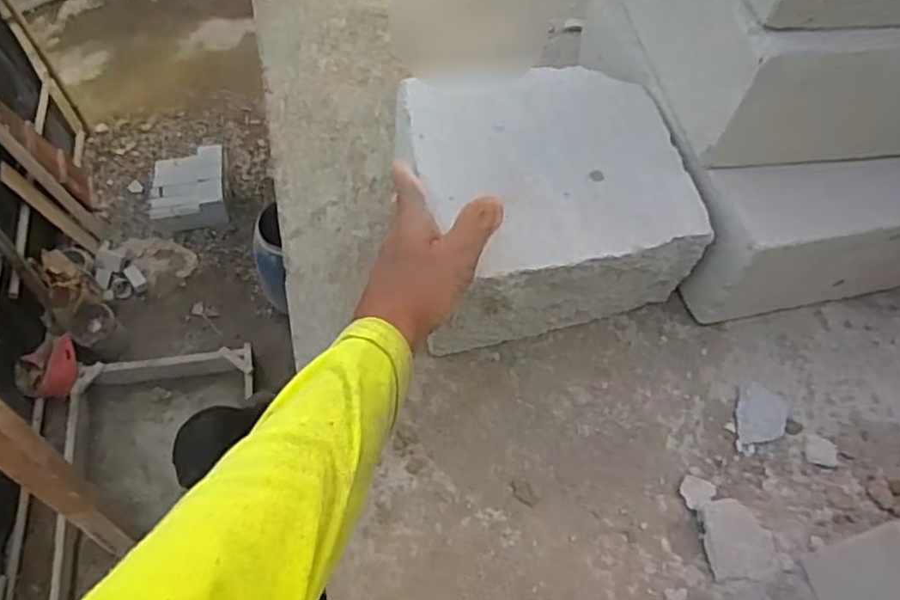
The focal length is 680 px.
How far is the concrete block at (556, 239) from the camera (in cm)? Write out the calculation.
Endpoints: (428, 203), (704, 203)
Real span ≈ 22.0 cm
Span in the image = 704 - 428 = 276 px
Depth = focal length * real span / span in the image = 680 * 22.0 / 276 = 54.2 cm
